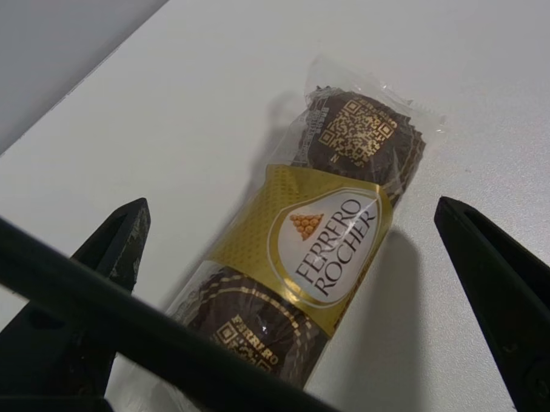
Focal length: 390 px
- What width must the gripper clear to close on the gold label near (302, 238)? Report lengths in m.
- 0.041 m
